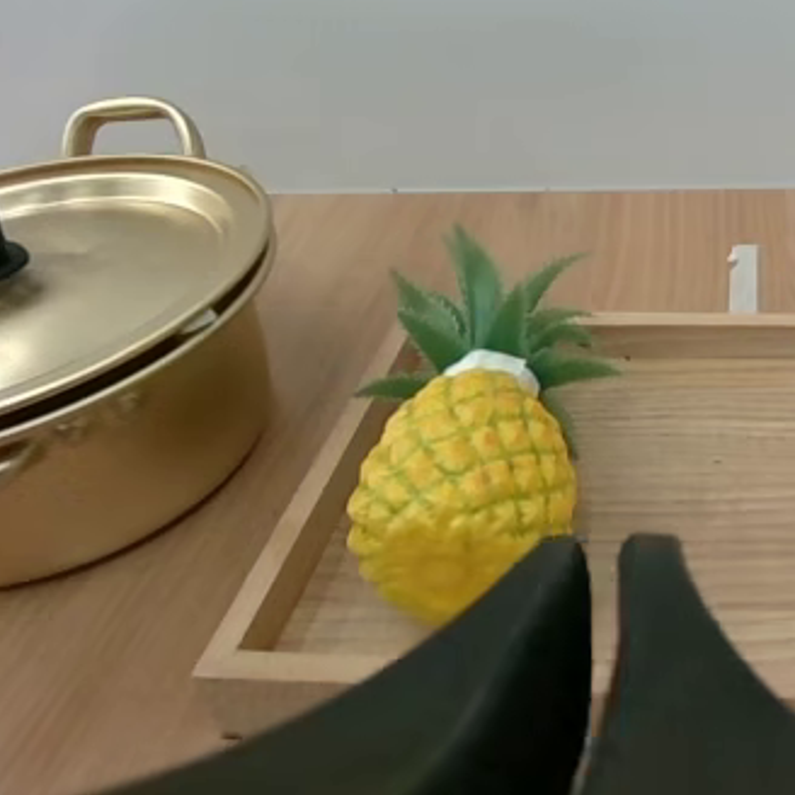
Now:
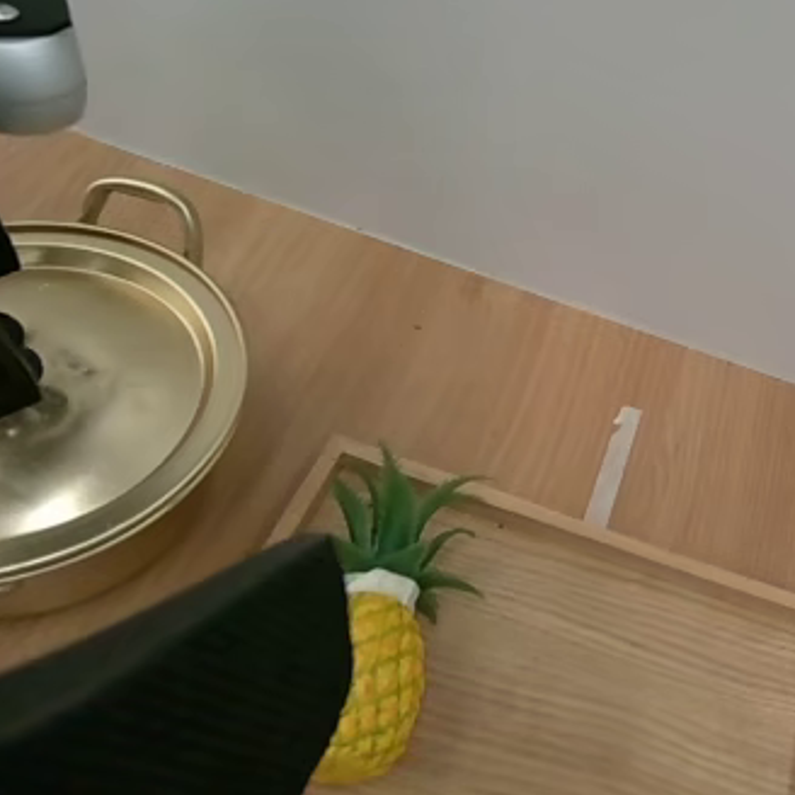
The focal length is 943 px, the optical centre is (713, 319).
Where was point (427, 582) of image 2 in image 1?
[547, 376]
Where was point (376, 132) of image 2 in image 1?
[377, 44]
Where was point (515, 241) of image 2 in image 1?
[558, 127]
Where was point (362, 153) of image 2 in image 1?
[370, 81]
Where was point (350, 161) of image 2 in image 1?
[360, 98]
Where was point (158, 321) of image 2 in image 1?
[165, 211]
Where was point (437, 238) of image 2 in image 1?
[476, 163]
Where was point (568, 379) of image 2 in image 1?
[661, 240]
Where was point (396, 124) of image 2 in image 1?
[393, 24]
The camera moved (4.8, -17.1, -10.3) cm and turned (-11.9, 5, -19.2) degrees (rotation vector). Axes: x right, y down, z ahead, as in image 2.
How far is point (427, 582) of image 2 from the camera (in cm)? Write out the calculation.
Same point in image 1: (547, 376)
Lens distortion: small
Without the rotation = (547, 376) rotated by (11.9, -5, 19.2) degrees = (482, 107)
Shift in y = 107 - 582 = -475 px
Pixels from centre = 107 - 319 = -212 px
Depth = (focal length * move down - pixels from centre * move ahead) / shift = (943 * (-17.1) - (-212) * (-10.3)) / (-475) = (-16125.3 - 2183.6) / (-475) = -18308.9 / (-475) = 38.5 cm
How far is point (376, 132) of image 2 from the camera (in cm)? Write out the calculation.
Same point in image 1: (377, 44)
Lens distortion: small
Without the rotation = (377, 44) rotated by (11.9, -5, 19.2) degrees = (403, -324)
Shift in y = -324 - 132 = -456 px
Pixels from centre = -324 - 319 = -643 px
Depth = (focal length * move down - pixels from centre * move ahead) / shift = (943 * (-17.1) - (-643) * (-10.3)) / (-456) = (-16125.3 - 6622.9) / (-456) = -22748.2 / (-456) = 49.9 cm
